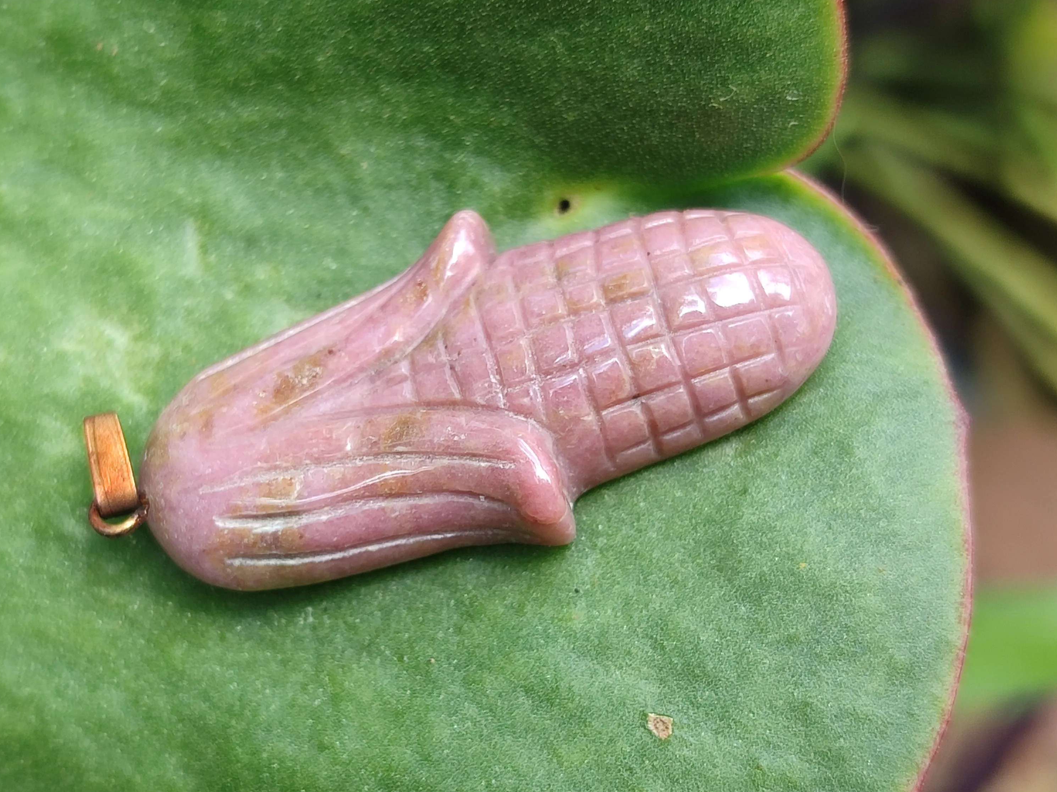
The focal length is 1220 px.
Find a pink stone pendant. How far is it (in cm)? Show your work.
Position in the image: (484, 397)
Edge pixels: (144, 511), (829, 279)
Apparent size = √((829 - 144)² + (511 - 279)²) = 723 px
Physical size ≈ 4.3 cm
Depth = focal length × physical size / apparent size = 1220 × 4.3 / 723 = 7.3 cm
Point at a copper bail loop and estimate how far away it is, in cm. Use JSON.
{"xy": [111, 478], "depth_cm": 7.0}
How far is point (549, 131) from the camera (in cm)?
7.5
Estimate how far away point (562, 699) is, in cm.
7.2
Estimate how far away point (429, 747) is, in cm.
7.2
